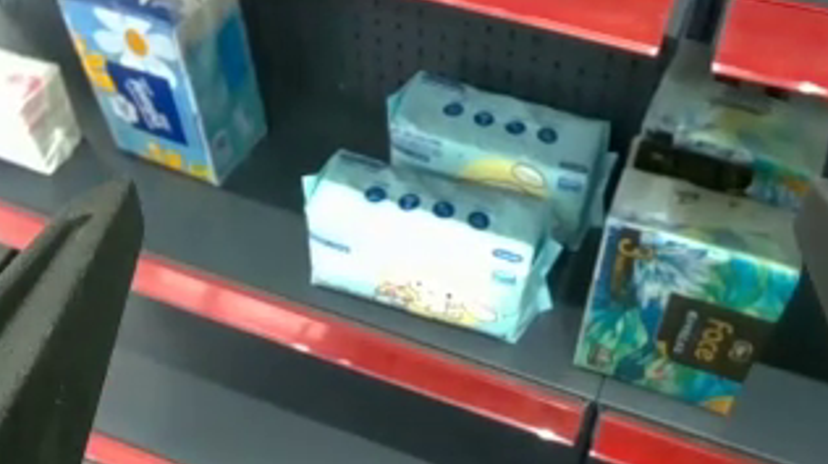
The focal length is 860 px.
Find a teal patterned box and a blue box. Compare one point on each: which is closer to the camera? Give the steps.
Teal patterned box: pixel (700, 258), depth ≈ 57.5 cm
Blue box: pixel (158, 32), depth ≈ 72.8 cm
Depths: 57.5 < 72.8
Answer: teal patterned box
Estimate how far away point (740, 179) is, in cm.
61.0
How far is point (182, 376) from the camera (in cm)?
111.8
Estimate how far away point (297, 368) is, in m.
1.13
